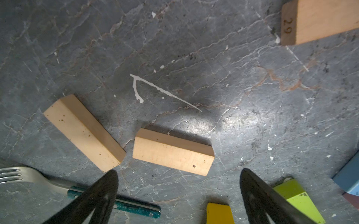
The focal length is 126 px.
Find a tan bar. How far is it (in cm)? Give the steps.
Pixel: (173, 152)
Edges: (134, 142), (212, 162)
Size in the image = sqrt((212 - 134)^2 + (162 - 142)^2) = 81 px
Physical size ≈ 7.5 cm
Depth = focal length * physical size / size in the image = 126 * 7.5 / 81 = 11.7 cm
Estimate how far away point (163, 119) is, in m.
0.122
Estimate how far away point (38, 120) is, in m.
0.129
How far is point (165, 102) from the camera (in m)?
0.115
